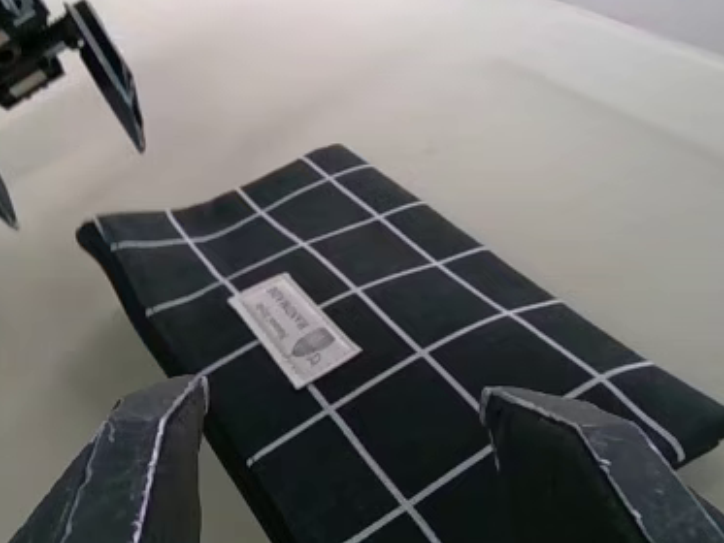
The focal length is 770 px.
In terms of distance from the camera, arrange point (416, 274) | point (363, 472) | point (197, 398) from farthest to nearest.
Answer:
point (416, 274)
point (363, 472)
point (197, 398)

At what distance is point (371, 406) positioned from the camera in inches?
8.82

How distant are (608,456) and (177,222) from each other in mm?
265

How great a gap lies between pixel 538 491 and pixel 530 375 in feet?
0.467

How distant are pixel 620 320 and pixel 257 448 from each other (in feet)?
0.398

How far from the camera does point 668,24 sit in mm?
359

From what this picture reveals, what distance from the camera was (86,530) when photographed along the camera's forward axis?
6.1cm

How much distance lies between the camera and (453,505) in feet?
0.641

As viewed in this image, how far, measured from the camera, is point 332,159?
1.088 ft

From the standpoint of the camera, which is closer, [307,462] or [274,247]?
[307,462]

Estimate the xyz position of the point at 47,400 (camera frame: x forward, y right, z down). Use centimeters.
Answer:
(27.9, -11.9, 4.9)

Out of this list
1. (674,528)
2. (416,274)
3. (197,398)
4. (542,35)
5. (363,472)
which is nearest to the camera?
(674,528)

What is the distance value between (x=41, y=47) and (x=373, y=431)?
0.685 ft

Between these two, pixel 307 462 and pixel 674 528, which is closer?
pixel 674 528

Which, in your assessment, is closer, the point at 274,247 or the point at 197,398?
the point at 197,398

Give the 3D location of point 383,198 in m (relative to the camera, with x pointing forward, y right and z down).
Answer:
(0.306, 0.008, -0.028)

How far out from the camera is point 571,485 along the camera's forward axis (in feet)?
0.251

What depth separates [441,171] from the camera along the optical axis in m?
0.314

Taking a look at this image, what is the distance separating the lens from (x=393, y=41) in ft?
1.308

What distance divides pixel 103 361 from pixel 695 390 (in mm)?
202

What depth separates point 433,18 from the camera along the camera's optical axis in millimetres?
408

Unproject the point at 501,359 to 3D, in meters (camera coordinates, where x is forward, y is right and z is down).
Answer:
(0.230, 0.041, 0.026)

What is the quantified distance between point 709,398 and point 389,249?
116 millimetres
